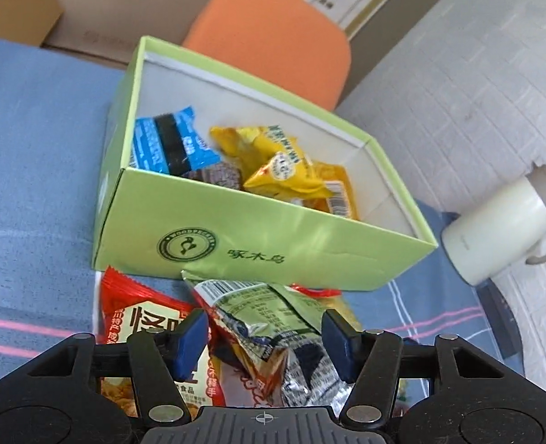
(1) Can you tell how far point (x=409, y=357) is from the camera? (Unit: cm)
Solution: Maybe 8.8 cm.
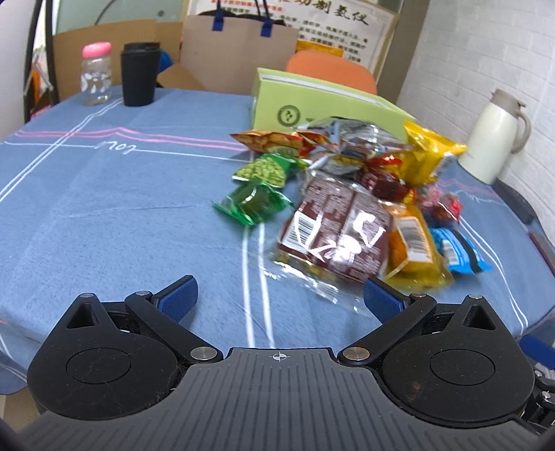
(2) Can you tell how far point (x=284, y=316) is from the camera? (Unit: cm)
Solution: Maybe 16.9 cm.
